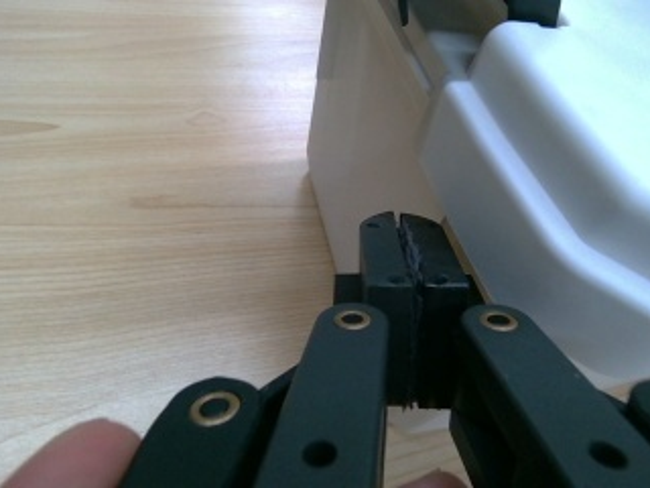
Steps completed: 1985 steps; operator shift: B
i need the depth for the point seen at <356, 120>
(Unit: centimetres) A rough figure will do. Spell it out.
Sixteen centimetres.
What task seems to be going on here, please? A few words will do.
Possibly handling a white container
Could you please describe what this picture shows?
A black gripper with its jaws together is in front of a smooth white object and a pale box-like side, on a light wood-grain surface, with fingertips visible at the bottom edge.
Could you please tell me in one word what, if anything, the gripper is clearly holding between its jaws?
Nothing
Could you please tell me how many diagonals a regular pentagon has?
A regular pentagon has five diagonals.
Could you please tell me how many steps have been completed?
1985 steps
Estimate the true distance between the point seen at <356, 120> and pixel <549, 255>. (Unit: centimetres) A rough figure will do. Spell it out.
Eleven centimetres.
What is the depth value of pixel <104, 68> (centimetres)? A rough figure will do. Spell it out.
Twenty-six centimetres.
